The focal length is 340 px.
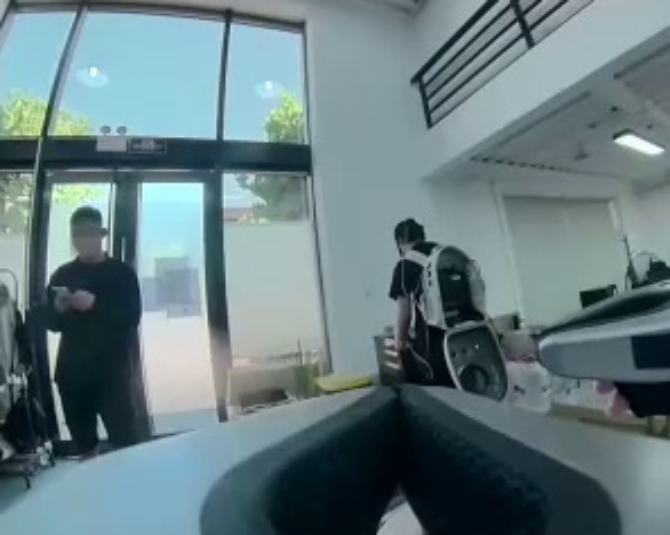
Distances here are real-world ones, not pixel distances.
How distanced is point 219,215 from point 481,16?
3861mm

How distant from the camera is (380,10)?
441.2 centimetres

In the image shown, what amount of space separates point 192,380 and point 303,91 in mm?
3791

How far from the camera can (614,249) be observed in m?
5.82

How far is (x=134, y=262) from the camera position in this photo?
352.0 cm

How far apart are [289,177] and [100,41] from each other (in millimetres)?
3121

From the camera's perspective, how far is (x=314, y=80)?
4.04 metres

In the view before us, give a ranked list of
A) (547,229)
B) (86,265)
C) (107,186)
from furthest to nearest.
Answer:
(547,229), (107,186), (86,265)

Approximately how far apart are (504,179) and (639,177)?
12.734 feet

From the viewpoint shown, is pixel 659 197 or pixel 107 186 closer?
pixel 107 186

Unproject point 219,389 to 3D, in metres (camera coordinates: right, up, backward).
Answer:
(-1.249, -1.315, -3.645)

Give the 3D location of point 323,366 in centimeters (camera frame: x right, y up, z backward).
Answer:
(-14.4, -114.7, -395.2)

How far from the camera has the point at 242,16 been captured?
4.08 meters

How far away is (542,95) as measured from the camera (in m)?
2.57

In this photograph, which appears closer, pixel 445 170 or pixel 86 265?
pixel 86 265

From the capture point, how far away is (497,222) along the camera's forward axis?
4793mm

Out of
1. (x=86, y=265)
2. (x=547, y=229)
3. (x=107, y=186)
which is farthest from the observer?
(x=547, y=229)

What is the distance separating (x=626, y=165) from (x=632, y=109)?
2.75 meters

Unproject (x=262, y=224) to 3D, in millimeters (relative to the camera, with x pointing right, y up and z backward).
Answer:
(-843, 487, -3965)

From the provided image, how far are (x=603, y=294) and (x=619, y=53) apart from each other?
456.6 centimetres

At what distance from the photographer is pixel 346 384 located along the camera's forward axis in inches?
128.70

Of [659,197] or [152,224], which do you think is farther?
[659,197]

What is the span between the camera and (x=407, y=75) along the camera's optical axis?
14.669 ft
